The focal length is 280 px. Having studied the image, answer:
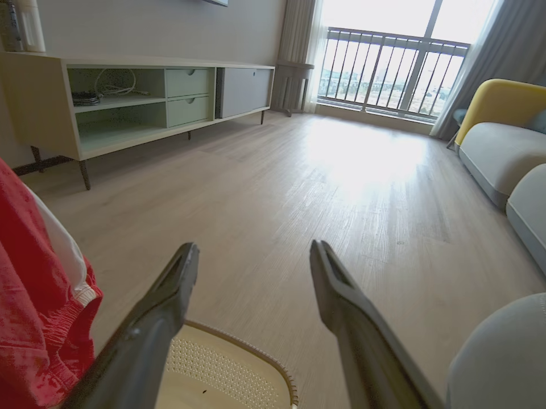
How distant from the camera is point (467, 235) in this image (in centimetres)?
127.8

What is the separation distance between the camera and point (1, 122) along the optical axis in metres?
1.08

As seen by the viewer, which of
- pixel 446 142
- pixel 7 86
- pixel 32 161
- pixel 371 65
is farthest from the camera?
pixel 371 65

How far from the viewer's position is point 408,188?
1692 millimetres

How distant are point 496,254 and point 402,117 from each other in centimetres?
275.4

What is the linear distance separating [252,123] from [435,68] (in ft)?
7.91

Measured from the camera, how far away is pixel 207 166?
161.2cm

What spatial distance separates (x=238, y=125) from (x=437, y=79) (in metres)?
2.58

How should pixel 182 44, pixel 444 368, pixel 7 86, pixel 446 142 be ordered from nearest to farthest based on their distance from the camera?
1. pixel 444 368
2. pixel 7 86
3. pixel 182 44
4. pixel 446 142

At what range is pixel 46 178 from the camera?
1234 mm

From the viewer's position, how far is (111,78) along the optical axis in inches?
52.94

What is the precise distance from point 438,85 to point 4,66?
4.05 m

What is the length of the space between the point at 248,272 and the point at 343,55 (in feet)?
11.96

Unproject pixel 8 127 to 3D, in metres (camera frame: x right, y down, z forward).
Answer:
(-1.152, -0.338, 1.111)

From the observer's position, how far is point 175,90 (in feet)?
4.84

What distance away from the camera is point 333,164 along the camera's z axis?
192.1 centimetres

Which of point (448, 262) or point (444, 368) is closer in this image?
point (444, 368)

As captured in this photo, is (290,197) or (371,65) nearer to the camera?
(290,197)

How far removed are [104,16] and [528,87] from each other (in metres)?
2.95

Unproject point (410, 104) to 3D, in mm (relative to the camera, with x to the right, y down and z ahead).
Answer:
(1724, -1258, 3652)

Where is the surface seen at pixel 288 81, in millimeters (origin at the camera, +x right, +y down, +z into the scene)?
(186, -1494, 3423)

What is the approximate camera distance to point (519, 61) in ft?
9.41
